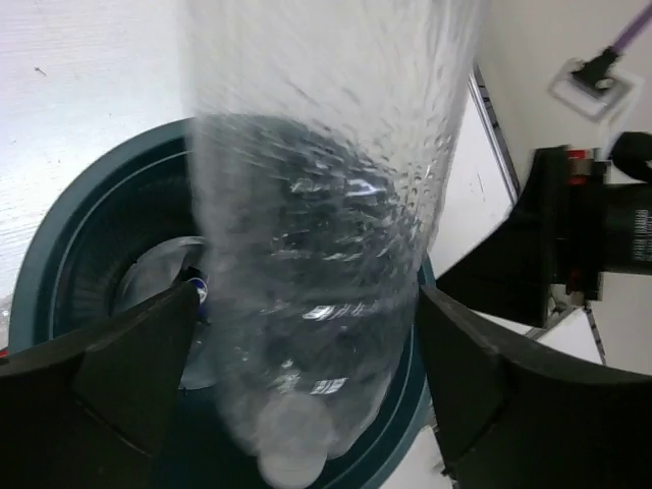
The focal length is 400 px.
the spot at (335, 471) camera range (inches): 9.4
estimated depth of the spot at (474, 439) (inches): 3.5
measured depth of the spot at (107, 342) (inches): 3.5
the spot at (642, 247) range from camera (inches): 8.7
the spot at (92, 315) z distance from camera (inches): 10.0
the spot at (464, 334) distance from viewpoint (inches): 3.7
